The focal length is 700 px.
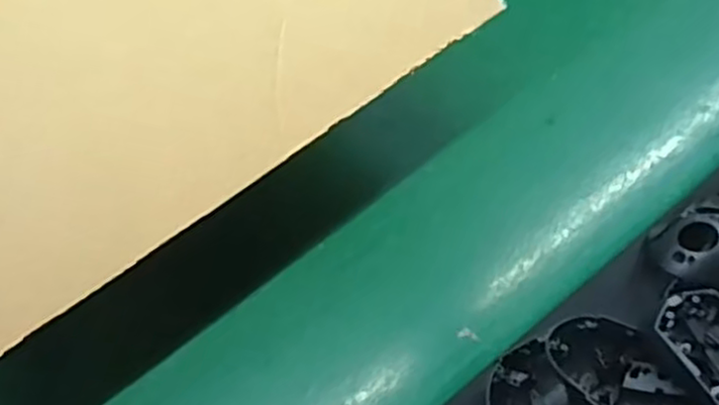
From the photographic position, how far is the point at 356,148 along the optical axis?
1.972 ft

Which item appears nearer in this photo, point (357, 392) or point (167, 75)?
point (167, 75)

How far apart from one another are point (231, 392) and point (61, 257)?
0.572ft

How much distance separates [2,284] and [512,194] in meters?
0.40

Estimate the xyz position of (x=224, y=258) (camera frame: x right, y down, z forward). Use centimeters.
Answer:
(-11.0, 4.6, 55.3)

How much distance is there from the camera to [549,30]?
688mm

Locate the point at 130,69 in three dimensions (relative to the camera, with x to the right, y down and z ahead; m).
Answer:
(-0.139, -0.079, 0.412)

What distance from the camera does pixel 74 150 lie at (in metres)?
0.39

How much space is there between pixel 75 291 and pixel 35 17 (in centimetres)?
15.8

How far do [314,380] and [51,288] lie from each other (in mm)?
206

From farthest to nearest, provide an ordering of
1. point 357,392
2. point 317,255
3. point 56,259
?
1. point 317,255
2. point 357,392
3. point 56,259

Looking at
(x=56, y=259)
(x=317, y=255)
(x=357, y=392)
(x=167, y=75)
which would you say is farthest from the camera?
(x=317, y=255)

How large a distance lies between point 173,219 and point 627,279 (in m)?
0.35

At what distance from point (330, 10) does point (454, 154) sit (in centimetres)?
19.6

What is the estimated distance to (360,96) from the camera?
18.01 inches

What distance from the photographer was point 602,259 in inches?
22.39

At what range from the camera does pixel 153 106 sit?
414 mm

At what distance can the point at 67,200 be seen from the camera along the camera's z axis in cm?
38.4

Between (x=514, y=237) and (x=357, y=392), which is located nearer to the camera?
(x=357, y=392)

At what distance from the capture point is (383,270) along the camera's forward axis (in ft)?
1.80

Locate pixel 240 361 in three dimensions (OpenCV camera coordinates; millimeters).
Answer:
(-89, 118, 503)

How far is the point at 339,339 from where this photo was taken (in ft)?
1.70
